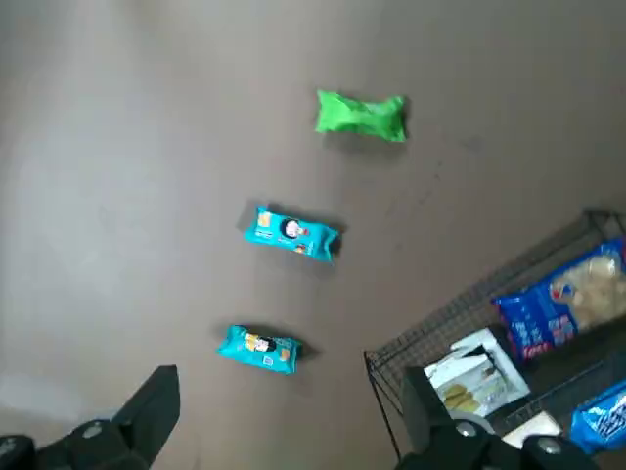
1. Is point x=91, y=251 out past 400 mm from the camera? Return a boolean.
true
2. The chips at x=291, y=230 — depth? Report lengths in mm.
543 mm
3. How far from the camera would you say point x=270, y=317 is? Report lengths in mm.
603 mm
